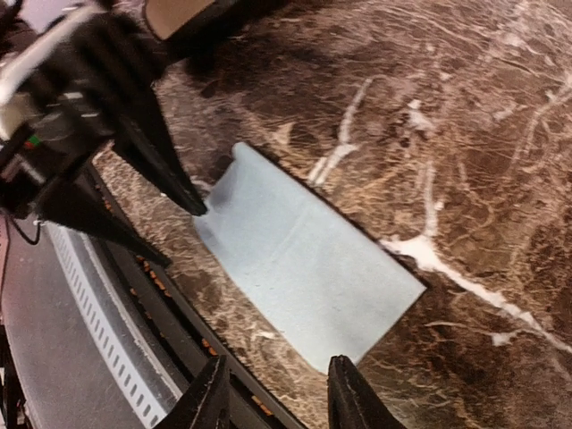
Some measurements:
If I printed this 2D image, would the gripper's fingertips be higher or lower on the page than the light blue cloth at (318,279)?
lower
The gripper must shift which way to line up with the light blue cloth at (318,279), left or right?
right
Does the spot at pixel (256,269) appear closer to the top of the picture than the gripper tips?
yes
